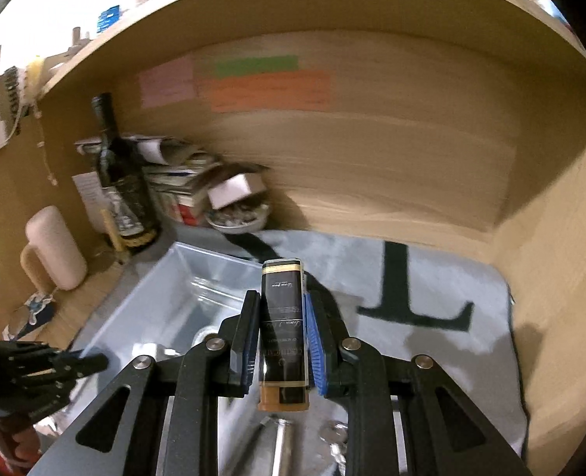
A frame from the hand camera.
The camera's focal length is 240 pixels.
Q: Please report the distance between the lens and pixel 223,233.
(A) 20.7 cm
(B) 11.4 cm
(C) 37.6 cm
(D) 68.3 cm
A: C
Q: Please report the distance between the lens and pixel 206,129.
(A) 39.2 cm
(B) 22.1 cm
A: A
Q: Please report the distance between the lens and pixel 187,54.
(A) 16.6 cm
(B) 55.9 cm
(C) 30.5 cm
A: C
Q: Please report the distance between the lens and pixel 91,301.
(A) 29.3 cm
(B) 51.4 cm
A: A
